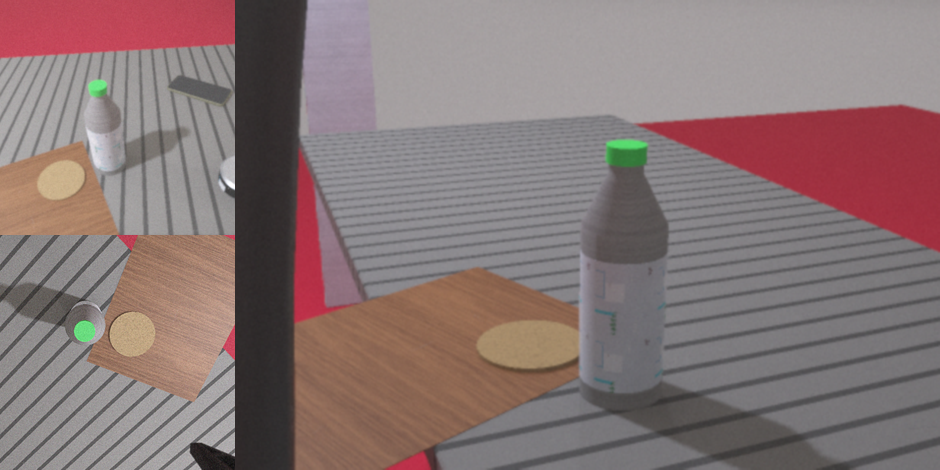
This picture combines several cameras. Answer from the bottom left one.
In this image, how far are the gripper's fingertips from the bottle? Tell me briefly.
29.1 centimeters, roughly.
